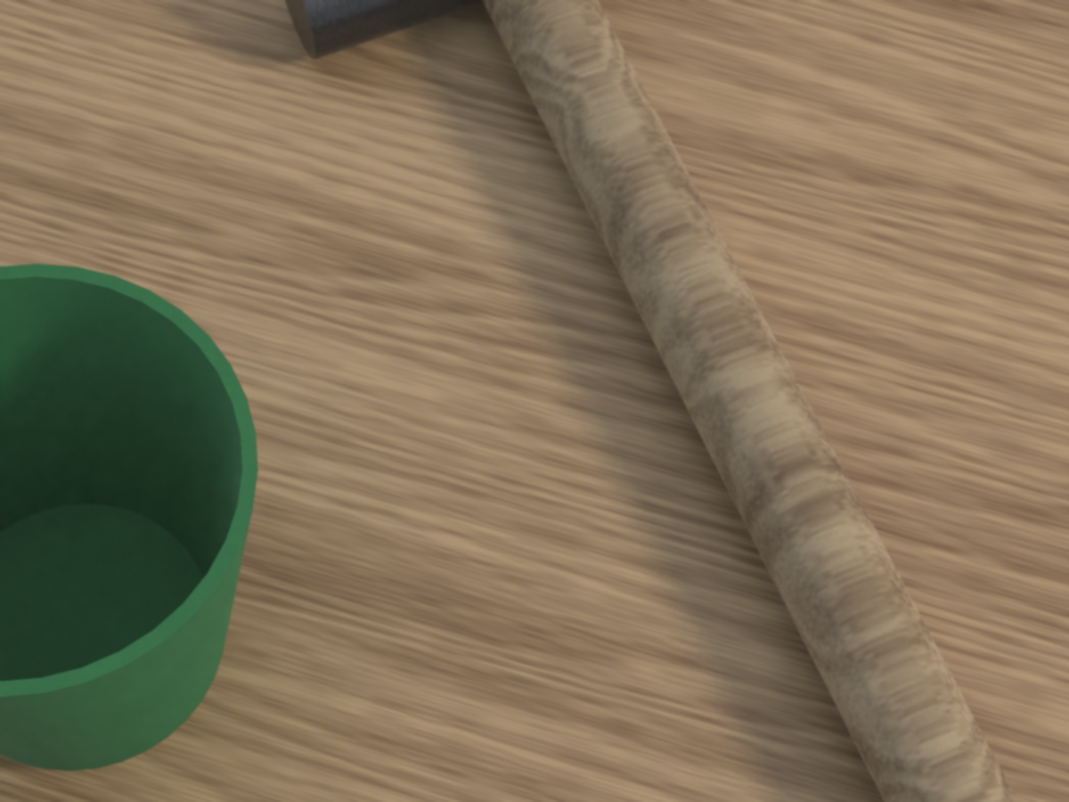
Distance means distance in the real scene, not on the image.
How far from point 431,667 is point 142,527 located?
0.235 feet

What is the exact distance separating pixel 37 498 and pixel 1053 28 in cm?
27.2

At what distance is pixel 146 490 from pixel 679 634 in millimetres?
120

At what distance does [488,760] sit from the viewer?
21.97 inches

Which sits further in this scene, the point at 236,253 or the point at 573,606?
the point at 236,253

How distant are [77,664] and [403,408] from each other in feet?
0.309

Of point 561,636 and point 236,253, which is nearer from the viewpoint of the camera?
point 561,636

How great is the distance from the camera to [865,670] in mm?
543

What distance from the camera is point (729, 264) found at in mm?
588

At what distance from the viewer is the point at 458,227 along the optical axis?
0.617 m

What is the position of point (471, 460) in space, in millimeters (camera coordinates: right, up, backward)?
(-14, -13, -590)

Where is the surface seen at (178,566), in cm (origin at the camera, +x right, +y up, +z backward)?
(-7.8, -3.6, -57.3)

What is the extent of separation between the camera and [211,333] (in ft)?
1.979

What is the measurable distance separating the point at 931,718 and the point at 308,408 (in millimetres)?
159

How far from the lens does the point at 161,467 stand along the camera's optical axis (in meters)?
0.557

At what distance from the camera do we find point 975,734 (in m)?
0.539

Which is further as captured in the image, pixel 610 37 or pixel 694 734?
pixel 610 37

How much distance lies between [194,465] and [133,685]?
0.062 metres

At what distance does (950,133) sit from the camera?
631 mm

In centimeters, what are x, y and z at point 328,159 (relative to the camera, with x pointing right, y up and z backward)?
(-4.9, 5.8, -62.5)

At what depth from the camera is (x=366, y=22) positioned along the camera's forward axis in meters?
0.623
